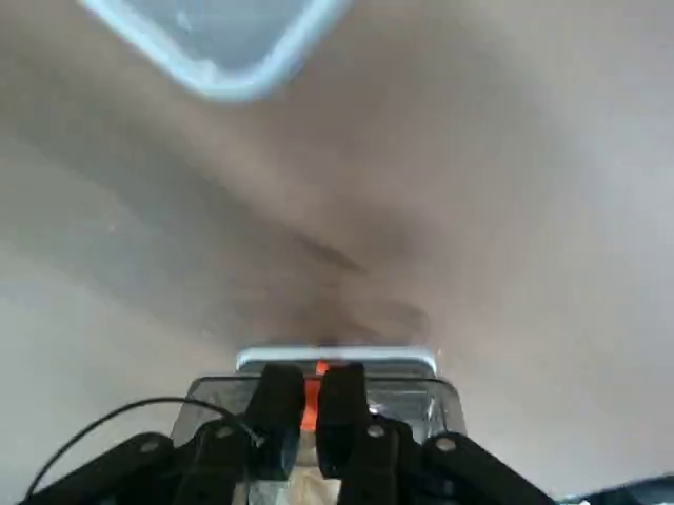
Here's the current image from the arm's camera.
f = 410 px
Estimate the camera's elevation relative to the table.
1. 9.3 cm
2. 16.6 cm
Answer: 2
